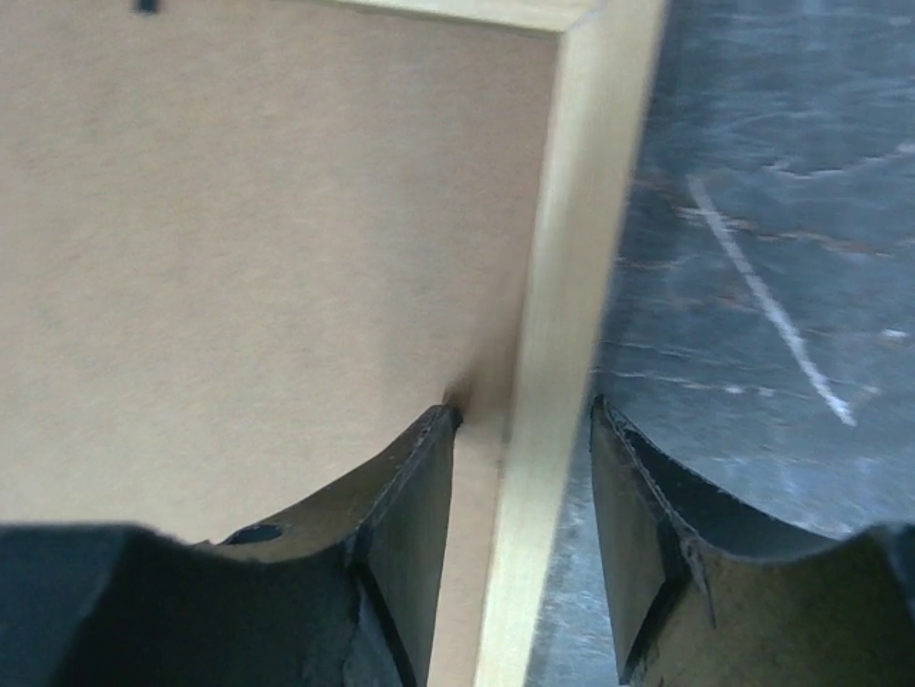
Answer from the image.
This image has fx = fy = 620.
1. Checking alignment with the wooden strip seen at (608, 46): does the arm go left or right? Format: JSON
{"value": "right"}
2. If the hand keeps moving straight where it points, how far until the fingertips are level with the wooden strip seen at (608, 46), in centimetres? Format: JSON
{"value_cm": 3.2}
